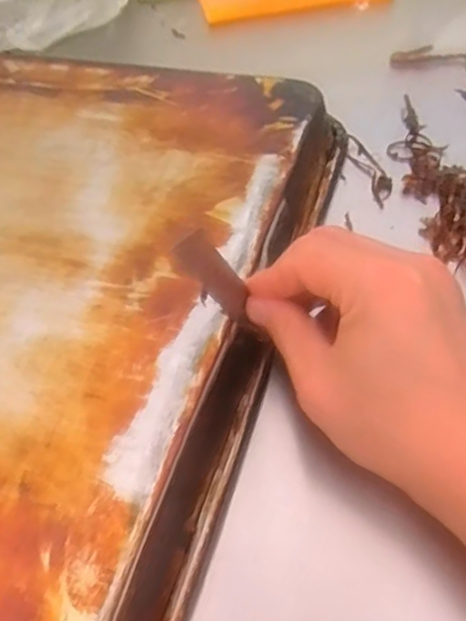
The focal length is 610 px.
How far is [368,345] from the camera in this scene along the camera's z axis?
246mm

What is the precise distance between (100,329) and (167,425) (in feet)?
0.223

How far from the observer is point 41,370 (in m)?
0.302

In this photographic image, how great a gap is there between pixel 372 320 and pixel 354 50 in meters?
0.342

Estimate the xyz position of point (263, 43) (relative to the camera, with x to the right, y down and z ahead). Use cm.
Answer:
(2.6, -22.9, 53.8)

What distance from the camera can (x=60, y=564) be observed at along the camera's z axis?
24.2 centimetres

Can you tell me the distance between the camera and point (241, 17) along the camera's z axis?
561 millimetres

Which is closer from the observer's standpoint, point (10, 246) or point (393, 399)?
point (393, 399)

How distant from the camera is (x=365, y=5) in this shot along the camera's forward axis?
545mm

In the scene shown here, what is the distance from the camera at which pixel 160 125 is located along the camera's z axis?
40.8 cm

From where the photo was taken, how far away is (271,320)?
11.74 inches

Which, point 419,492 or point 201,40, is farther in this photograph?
point 201,40

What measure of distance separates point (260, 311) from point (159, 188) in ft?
0.376

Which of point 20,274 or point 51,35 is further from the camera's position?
point 51,35

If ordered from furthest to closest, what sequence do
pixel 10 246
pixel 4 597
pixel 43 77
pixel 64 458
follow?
pixel 43 77
pixel 10 246
pixel 64 458
pixel 4 597

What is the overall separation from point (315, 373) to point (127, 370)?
9.1 cm

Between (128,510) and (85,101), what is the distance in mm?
300

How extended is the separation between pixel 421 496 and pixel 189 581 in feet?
0.356

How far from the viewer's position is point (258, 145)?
38.2cm

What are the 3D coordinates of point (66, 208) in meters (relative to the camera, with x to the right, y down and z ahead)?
(-0.099, -0.060, 0.369)

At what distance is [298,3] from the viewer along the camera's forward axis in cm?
56.0

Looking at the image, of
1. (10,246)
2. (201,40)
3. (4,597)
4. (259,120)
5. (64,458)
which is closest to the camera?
(4,597)

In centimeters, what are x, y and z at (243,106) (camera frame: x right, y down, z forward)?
(0.7, -13.3, 40.8)
